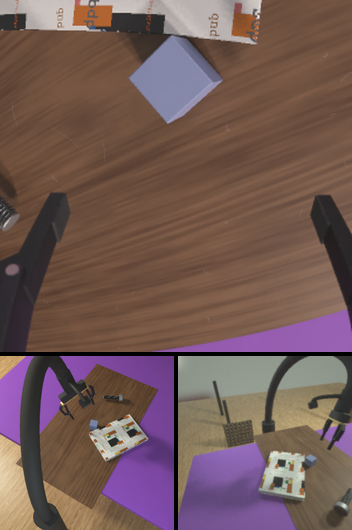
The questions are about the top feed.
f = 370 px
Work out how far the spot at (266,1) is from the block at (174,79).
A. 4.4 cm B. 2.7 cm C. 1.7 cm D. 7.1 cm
D

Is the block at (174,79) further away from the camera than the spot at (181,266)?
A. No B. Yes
A

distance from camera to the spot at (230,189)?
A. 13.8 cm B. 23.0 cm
B

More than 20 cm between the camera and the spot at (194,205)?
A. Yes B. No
A

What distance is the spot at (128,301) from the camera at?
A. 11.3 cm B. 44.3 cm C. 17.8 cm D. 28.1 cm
D

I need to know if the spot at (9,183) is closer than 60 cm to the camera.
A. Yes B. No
A

